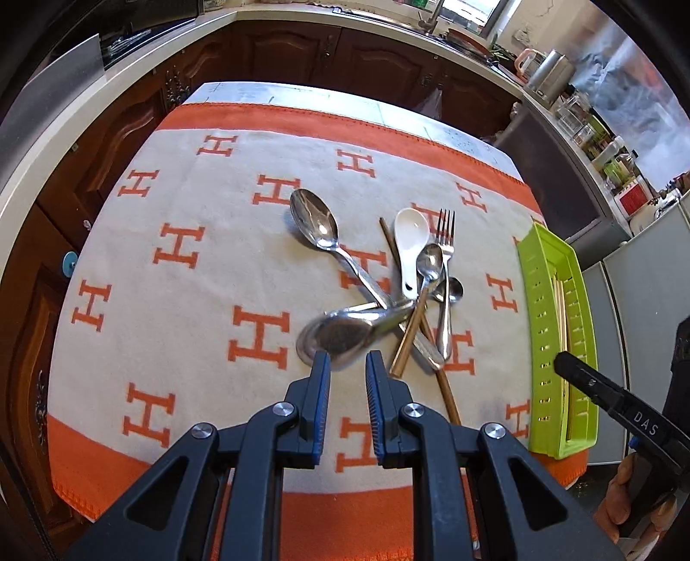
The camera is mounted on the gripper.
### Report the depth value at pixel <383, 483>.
16.9 centimetres

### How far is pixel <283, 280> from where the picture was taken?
21.7 centimetres

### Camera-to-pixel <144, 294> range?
18.0 centimetres

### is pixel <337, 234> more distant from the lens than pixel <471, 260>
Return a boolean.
False

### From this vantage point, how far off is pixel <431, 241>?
27.5 centimetres

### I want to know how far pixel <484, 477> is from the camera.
5.4 centimetres

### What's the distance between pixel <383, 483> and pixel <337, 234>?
22.0 centimetres

